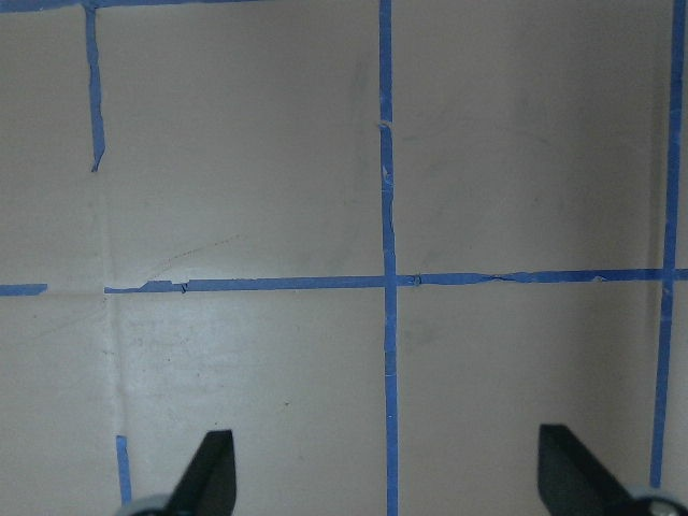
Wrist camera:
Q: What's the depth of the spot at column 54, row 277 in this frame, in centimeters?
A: approximately 44.0 centimeters
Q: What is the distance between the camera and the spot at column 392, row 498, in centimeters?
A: approximately 46.0 centimeters
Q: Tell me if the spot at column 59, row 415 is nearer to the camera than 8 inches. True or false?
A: false
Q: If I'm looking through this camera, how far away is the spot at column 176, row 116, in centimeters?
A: approximately 42.0 centimeters
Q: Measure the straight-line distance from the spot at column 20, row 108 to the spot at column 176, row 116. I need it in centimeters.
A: approximately 13.4 centimeters
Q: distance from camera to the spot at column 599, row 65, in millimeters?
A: approximately 408 millimeters
